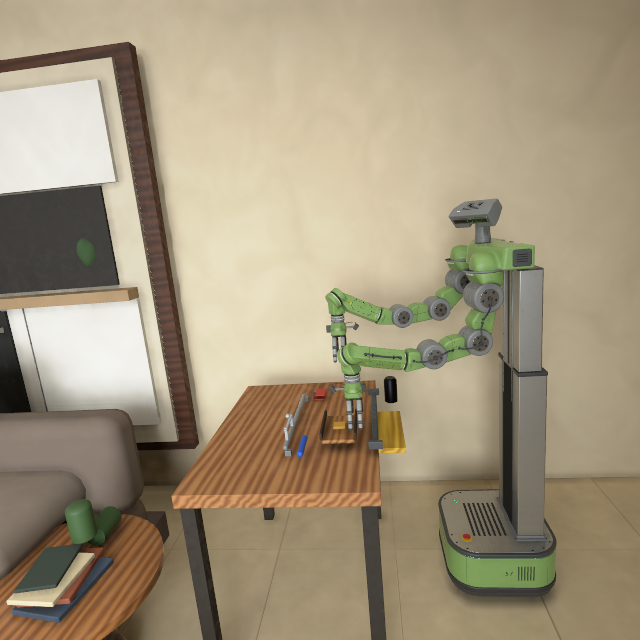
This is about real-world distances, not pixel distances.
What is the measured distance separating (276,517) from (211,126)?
88.42 inches

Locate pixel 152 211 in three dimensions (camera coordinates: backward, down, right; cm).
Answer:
(-244.5, -59.4, -91.7)

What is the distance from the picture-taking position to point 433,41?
2260mm

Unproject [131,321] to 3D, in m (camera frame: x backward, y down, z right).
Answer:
(-2.541, 0.009, -1.073)

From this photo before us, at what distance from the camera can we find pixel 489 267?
1558mm

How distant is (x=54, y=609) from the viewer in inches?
56.86

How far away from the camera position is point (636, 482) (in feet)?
8.585

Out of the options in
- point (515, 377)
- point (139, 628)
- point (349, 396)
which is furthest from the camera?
point (139, 628)

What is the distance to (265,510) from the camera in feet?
8.410

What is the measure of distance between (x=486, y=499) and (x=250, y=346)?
153.6 centimetres

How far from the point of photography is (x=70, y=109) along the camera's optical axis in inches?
90.82

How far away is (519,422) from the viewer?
1.797 meters

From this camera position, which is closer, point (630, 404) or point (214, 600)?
point (214, 600)

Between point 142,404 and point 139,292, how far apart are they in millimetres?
671

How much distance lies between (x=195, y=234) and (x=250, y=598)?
1.909m

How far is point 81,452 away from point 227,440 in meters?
0.738

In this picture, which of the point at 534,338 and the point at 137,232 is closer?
the point at 534,338

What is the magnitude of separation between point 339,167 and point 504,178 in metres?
0.880

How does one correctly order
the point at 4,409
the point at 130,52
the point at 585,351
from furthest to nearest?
the point at 4,409 > the point at 585,351 > the point at 130,52

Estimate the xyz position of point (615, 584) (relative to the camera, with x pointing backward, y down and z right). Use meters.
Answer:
(-1.947, 1.154, 1.289)

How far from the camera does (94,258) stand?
2487 millimetres

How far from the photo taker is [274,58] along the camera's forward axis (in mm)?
2354

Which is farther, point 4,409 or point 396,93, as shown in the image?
point 4,409
